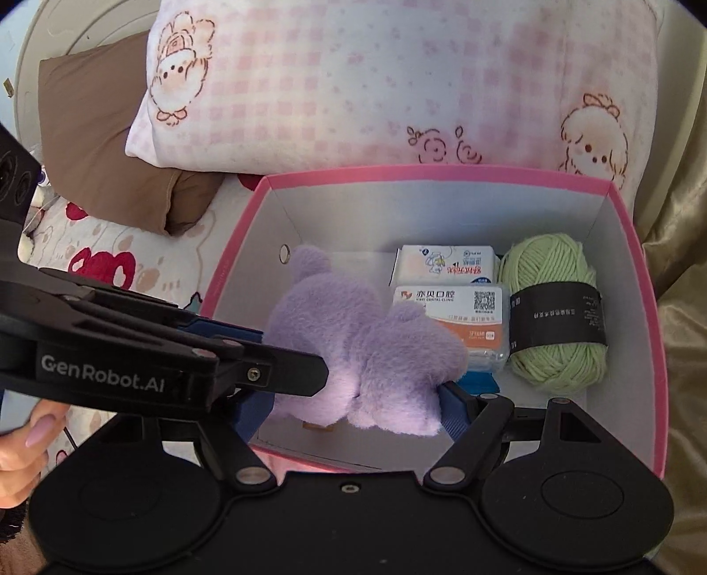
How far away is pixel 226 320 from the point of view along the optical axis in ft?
0.722

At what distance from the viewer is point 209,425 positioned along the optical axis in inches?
3.11

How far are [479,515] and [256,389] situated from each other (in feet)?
0.274

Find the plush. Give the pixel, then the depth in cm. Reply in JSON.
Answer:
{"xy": [367, 350], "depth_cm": 12.9}

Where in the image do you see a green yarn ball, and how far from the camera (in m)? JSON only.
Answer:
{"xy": [552, 310], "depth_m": 0.181}

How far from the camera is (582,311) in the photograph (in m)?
0.172

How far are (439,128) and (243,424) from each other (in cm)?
29.2

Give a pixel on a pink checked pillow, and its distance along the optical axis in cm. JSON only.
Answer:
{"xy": [398, 80], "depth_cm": 26.0}

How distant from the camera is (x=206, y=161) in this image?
329 mm

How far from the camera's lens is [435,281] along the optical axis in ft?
0.795

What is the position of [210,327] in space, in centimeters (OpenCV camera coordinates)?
(-6.7, 1.0, 15.0)

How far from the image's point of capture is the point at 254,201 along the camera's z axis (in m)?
0.244

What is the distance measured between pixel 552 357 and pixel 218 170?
15.20 inches

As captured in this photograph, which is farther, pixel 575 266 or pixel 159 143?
pixel 159 143

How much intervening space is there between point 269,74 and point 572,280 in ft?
1.090

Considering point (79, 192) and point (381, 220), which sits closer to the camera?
point (381, 220)

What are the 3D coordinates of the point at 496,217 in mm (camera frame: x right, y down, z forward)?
(116, -70, 235)

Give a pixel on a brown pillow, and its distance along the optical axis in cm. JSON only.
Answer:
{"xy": [97, 133], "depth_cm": 37.3}

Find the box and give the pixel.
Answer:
(640,274)

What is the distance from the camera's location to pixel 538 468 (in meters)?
0.052

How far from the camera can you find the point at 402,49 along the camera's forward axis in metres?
0.241

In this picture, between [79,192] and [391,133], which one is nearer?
[391,133]
